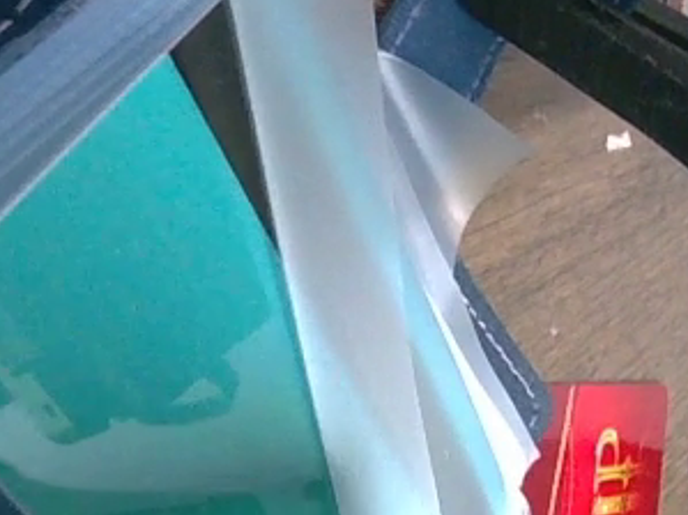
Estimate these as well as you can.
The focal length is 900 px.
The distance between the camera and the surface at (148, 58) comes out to 2.9 inches.
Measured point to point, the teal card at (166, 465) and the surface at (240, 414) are 0.3 inches apart.
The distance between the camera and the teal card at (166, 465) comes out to 3.0 inches.
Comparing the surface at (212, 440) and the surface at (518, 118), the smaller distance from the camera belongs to the surface at (212, 440).
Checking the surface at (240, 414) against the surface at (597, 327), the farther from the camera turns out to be the surface at (597, 327).
